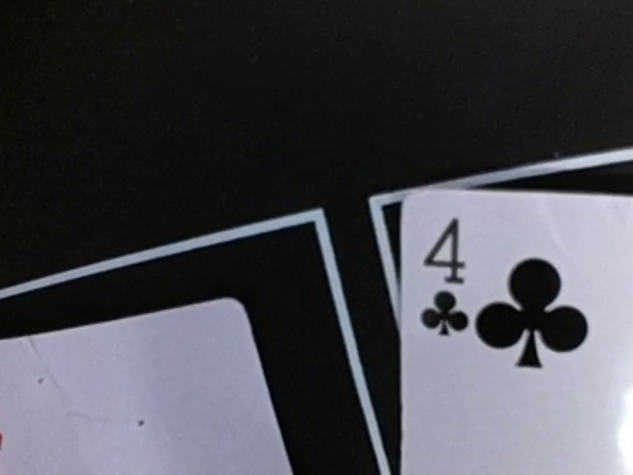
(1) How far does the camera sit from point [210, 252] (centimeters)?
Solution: About 8.5 centimeters.
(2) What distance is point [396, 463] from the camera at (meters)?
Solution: 0.085 meters or so.
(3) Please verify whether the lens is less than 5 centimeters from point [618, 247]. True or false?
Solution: false
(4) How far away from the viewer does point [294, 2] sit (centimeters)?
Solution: The camera is 7.8 centimeters from point [294, 2].
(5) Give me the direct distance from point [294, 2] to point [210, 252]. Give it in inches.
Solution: Roughly 1.4 inches.
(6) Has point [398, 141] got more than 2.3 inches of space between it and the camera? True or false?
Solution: true
